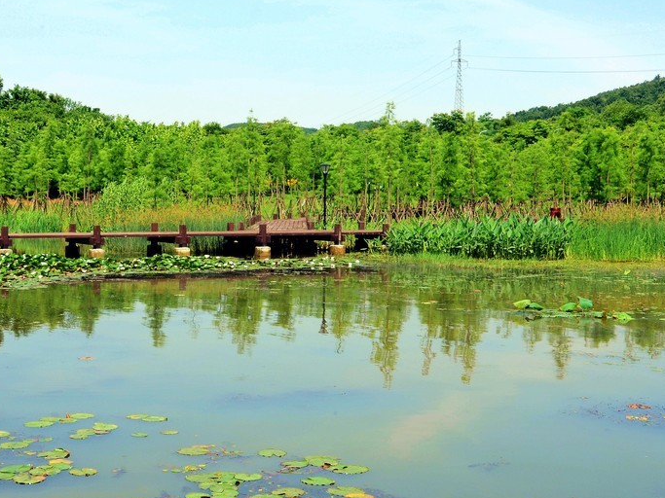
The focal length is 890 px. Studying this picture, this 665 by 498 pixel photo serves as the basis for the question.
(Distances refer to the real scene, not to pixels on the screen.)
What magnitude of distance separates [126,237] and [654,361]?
730 inches

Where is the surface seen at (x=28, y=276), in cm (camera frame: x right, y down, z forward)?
(-606, 56, 1740)

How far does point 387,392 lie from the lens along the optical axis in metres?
7.95

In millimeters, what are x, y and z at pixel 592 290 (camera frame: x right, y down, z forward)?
(4452, 703, 15756)

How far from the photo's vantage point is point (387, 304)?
45.5 feet

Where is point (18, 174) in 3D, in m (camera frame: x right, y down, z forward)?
(-13.68, -3.24, 37.79)

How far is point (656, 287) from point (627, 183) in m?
18.2

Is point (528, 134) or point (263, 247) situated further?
point (528, 134)

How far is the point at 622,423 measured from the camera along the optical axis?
714 centimetres

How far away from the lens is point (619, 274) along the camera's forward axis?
1829cm

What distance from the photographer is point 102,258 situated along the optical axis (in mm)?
21351

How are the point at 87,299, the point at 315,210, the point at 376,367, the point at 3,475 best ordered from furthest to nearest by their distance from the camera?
the point at 315,210
the point at 87,299
the point at 376,367
the point at 3,475

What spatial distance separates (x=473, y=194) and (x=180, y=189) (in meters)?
11.2

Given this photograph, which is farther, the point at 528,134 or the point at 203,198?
the point at 528,134

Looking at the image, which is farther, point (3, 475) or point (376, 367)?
point (376, 367)

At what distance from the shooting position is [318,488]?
543 centimetres

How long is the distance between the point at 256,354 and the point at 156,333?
1894mm

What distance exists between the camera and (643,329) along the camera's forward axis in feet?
37.8

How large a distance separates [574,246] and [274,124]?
25.4 meters

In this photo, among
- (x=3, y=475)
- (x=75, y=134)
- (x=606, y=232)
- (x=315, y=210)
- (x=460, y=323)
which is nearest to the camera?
(x=3, y=475)

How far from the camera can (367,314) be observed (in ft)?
42.0

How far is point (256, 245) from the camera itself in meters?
23.7

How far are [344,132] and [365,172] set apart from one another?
34.9 ft
